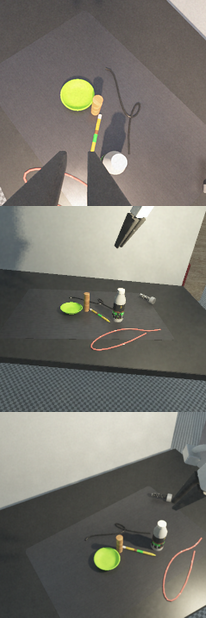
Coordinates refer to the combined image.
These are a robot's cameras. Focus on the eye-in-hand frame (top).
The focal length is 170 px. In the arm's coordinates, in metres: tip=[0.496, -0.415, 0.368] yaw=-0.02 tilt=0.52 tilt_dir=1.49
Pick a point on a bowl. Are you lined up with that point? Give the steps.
Bowl: pixel (77, 94)
Where the gripper would land: (80, 164)
Offset right in the image ≈ -0.012 m
Offset up in the image ≈ 0.203 m
Image right, in the arm's axes = (cos(yaw), sin(yaw)) = (cos(-0.02), sin(-0.02)) = (1.000, -0.020)
Image up, in the arm's axes = (-sin(yaw), cos(yaw)) = (0.020, 1.000)
Move = offset right × image right + offset up × image up = -0.012 × (1.000, -0.020) + 0.203 × (0.020, 1.000) = (-0.008, 0.203) m
New position = tip + move = (0.496, -0.415) + (-0.008, 0.203) = (0.488, -0.212) m
Distance to move = √((-0.008)² + 0.203²) = 0.203 m
Lined up (within 0.02 m)? 0.203 ≥ 0.02, so no
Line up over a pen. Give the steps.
Pen: pixel (96, 132)
Where the gripper would land: (80, 164)
Offset right in the image ≈ 0.043 m
Offset up in the image ≈ 0.086 m
Image right, in the arm's axes = (cos(yaw), sin(yaw)) = (cos(-0.02), sin(-0.02)) = (1.000, -0.020)
Image up, in the arm's axes = (-sin(yaw), cos(yaw)) = (0.020, 1.000)
Move = offset right × image right + offset up × image up = 0.043 × (1.000, -0.020) + 0.086 × (0.020, 1.000) = (0.045, 0.085) m
New position = tip + move = (0.496, -0.415) + (0.045, 0.085) = (0.541, -0.330) m
Distance to move = √(0.045² + 0.085²) = 0.096 m
Already lined up (within 0.02 m)? 0.096 ≥ 0.02, so no
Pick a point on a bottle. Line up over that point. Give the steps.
Bottle: pixel (115, 162)
Where the gripper would land: (80, 164)
Offset right in the image ≈ 0.067 m
Offset up in the image ≈ 0.002 m
Image right, in the arm's axes = (cos(yaw), sin(yaw)) = (cos(-0.02), sin(-0.02)) = (1.000, -0.020)
Image up, in the arm's axes = (-sin(yaw), cos(yaw)) = (0.020, 1.000)
Move = offset right × image right + offset up × image up = 0.067 × (1.000, -0.020) + 0.002 × (0.020, 1.000) = (0.067, 0.001) m
New position = tip + move = (0.496, -0.415) + (0.067, 0.001) = (0.563, -0.414) m
Distance to move = √(0.067² + 0.001²) = 0.067 m
Already lined up (within 0.02 m)? 0.067 ≥ 0.02, so no
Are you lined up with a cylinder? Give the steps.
Cylinder: pixel (96, 105)
Where the gripper would land: (80, 164)
Offset right in the image ≈ 0.039 m
Offset up in the image ≈ 0.141 m
Image right, in the arm's axes = (cos(yaw), sin(yaw)) = (cos(-0.02), sin(-0.02)) = (1.000, -0.020)
Image up, in the arm's axes = (-sin(yaw), cos(yaw)) = (0.020, 1.000)
Move = offset right × image right + offset up × image up = 0.039 × (1.000, -0.020) + 0.141 × (0.020, 1.000) = (0.042, 0.140) m
New position = tip + move = (0.496, -0.415) + (0.042, 0.140) = (0.538, -0.275) m
Distance to move = √(0.042² + 0.140²) = 0.146 m
Lined up (within 0.02 m)? 0.146 ≥ 0.02, so no
